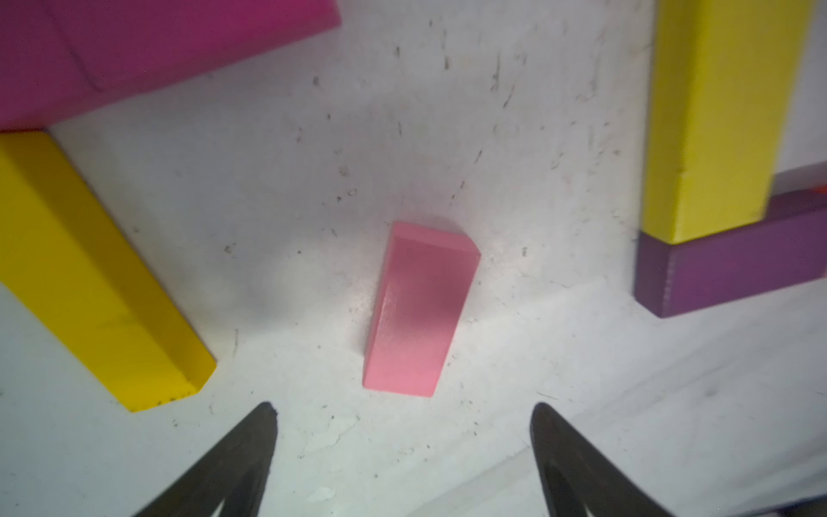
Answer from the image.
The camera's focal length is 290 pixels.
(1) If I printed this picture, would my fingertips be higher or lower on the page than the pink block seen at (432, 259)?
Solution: The fingertips are lower in the picture.
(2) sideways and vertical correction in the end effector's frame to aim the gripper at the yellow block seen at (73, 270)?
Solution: In the tool frame, pointing the fingers straight at the yellow block seen at (73, 270) calls for a shift of 98 mm to the left and 46 mm up.
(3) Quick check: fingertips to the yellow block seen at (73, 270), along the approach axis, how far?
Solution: Still 12 mm.
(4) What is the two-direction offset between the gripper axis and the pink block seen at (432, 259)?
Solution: To line the gripper up with the pink block seen at (432, 259) in its own frame, it should move 8 mm to the right and 46 mm up.
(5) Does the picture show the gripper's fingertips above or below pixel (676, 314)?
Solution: The gripper's fingertips appear below pixel (676, 314) in the picture.
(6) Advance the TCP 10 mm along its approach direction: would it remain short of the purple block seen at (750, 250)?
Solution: Yes.
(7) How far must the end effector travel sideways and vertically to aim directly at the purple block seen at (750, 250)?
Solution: 114 mm to the right and 46 mm up, then it's aligned.
